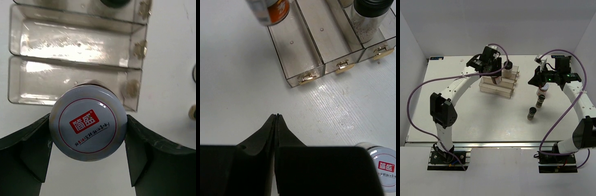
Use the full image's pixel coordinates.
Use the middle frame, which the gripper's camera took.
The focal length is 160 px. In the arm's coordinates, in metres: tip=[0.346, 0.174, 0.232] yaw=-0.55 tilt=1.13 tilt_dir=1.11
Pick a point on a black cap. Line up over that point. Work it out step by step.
Black cap: at (369, 14)
Going straight down, the gripper lands at: (299, 129)
Error right in the picture ≈ 0.136 m
Error up in the picture ≈ 0.191 m
Picture right, in the arm's axes = (cos(yaw), sin(yaw)) = (cos(-0.55), sin(-0.55)) = (0.853, -0.523)
Picture up, in the arm's axes = (-sin(yaw), cos(yaw)) = (0.523, 0.853)
Move = error right × picture right + error up × picture up = 0.136 × (0.853, -0.523) + 0.191 × (0.523, 0.853) = (0.216, 0.092) m
Target = tip + move = (0.346, 0.174) + (0.216, 0.092) = (0.562, 0.266) m
Length of the move = √(0.216² + 0.092²) = 0.235 m
Lined up to begin with (within 0.02 m)? 0.235 ≥ 0.02, so no
